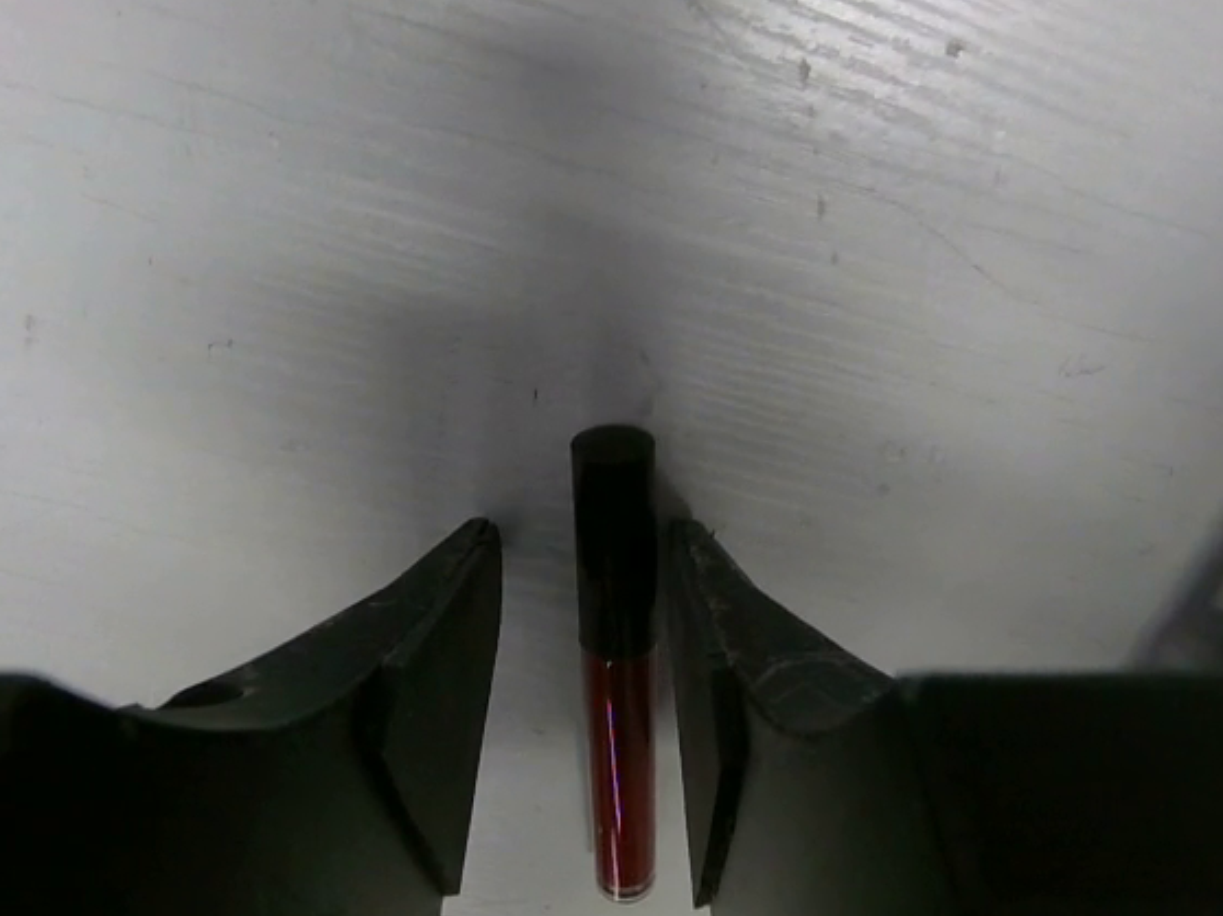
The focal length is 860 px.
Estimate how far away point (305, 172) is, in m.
0.124
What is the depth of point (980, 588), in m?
0.155
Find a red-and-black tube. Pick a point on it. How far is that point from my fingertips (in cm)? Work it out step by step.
Where the fingertips would meet: at (581, 537), depth ≈ 14.9 cm
Red-and-black tube: at (612, 459), depth ≈ 13.4 cm
Ahead = object depth - fingertip depth = 13.4 - 14.9 = -1.5 cm
Right of the fingertips ≈ 0.5 cm
Down from the fingertips ≈ -1.4 cm
Distance = √(ahead² + right² + down²) = √((-1.5)² + 0.5² + (-1.4)²) = 2.1 cm
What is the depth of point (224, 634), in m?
0.161
